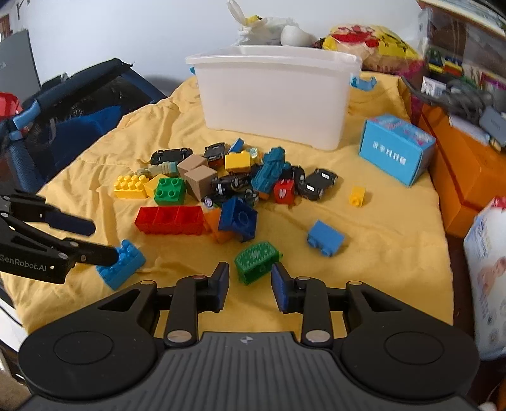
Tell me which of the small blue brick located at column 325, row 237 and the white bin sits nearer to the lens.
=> the small blue brick
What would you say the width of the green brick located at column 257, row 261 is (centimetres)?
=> 3.8 cm
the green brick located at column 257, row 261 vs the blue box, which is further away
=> the blue box
